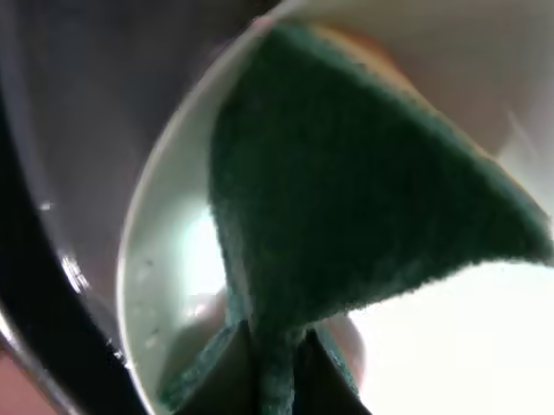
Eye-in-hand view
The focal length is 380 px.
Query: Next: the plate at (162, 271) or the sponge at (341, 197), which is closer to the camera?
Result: The sponge is closest.
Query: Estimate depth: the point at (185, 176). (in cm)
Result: The depth is 9.7 cm.
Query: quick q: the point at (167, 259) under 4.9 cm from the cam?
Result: no
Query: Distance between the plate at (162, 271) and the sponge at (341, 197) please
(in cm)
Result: I get 5.9 cm.
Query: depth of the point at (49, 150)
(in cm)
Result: Somewhere near 9.8 cm.
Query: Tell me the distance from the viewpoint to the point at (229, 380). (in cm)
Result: It's roughly 6.3 cm from the lens.
